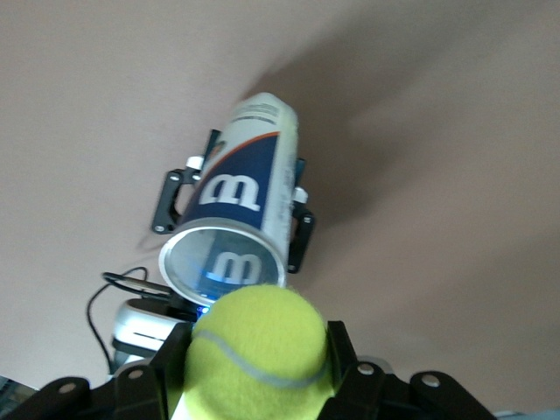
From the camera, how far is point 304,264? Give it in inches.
~18.5 in
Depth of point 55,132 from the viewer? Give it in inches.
~14.9 in
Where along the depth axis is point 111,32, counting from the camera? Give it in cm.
~30.8 cm
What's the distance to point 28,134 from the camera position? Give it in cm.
~38.5 cm
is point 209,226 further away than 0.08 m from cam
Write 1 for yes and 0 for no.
1
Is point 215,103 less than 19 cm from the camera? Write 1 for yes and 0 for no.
0
